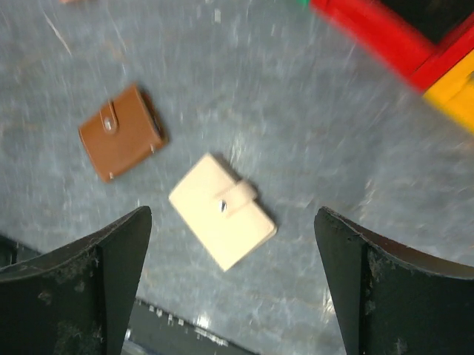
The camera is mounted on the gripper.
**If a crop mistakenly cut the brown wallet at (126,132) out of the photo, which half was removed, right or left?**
left

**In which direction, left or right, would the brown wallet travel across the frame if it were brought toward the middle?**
right

